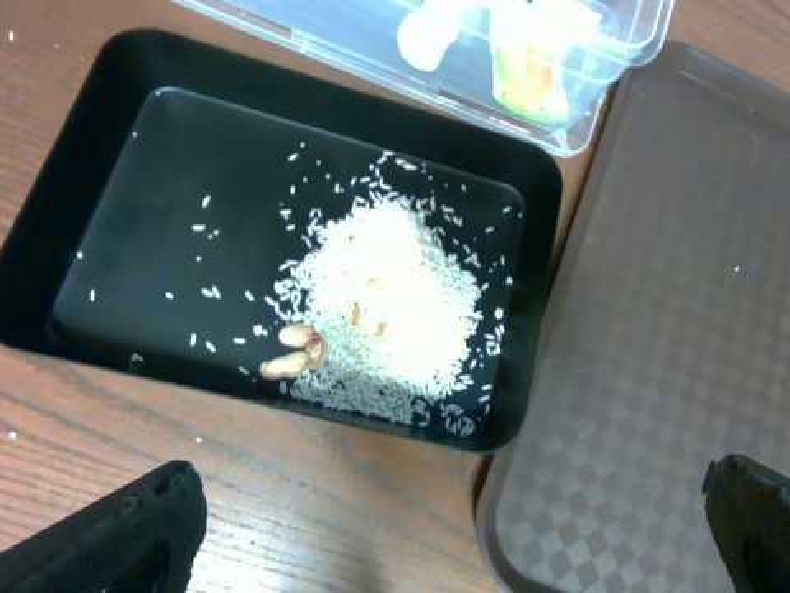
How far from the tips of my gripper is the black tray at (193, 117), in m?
It's 0.317 meters.
